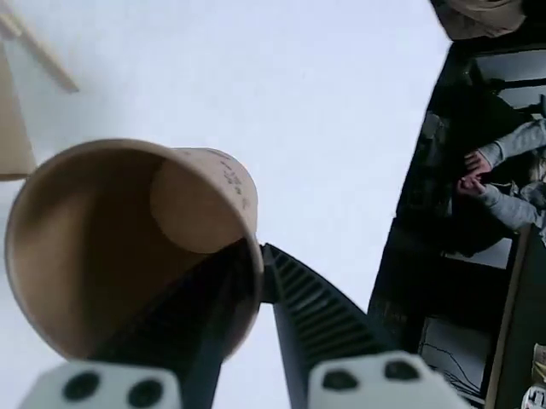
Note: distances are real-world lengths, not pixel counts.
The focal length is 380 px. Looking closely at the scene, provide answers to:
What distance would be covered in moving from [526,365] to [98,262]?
1326 mm

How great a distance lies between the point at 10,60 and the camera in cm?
19.7

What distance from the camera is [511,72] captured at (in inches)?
74.85

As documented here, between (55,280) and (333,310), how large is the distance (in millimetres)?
94

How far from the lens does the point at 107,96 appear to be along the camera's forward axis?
9.25 inches

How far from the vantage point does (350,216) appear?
17.28 inches

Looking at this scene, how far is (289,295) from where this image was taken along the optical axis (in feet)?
0.351

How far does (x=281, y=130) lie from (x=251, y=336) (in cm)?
18.6

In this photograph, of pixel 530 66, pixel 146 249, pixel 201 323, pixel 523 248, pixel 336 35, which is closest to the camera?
pixel 201 323

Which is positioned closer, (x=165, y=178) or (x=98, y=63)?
(x=165, y=178)

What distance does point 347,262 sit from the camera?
1.453 ft

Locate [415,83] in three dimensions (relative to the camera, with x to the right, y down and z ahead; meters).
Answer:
(0.177, -0.162, 0.517)

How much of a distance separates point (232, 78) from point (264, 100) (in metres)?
0.037

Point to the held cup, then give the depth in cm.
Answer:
(112, 239), 16.0 cm

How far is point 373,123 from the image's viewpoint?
453 millimetres

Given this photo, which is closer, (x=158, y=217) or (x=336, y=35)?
(x=158, y=217)

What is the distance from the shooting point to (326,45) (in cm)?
37.4

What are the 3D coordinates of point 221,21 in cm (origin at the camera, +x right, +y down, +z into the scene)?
(-4.5, -13.6, 28.6)
